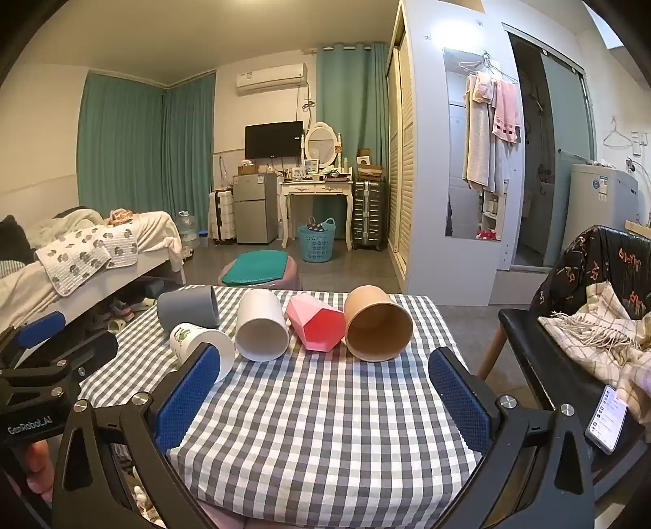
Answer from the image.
What's the distance to the spot at (406, 80) from the camera position? In feet, please. 4.2 feet
How long would a straight line from the spot at (164, 280) to the spot at (395, 269) be? In feet, please. 6.1 feet
Tell me the distance between the camera and the spot at (234, 194). In feet, please. 8.6 feet
If I'm looking through this camera, how far away is the spot at (164, 280)? In feet, please. 5.6 feet
what depth is the spot at (405, 203) at
In feet, please. 5.5 feet
From the camera's point of view, is the spot at (395, 269) more than 9.7 feet away? (Y/N) N
Depth to the spot at (337, 74), please. In feet, please. 7.3 feet
